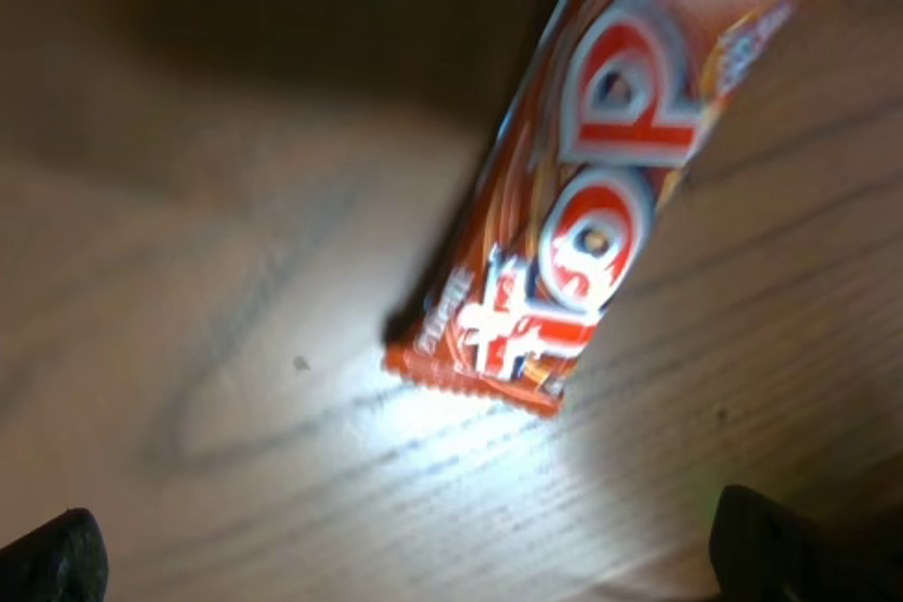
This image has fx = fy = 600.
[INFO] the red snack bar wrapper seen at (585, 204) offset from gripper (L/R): right by 4.3cm
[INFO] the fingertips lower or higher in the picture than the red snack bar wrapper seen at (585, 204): lower
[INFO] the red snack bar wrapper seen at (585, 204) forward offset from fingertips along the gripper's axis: 6.4cm
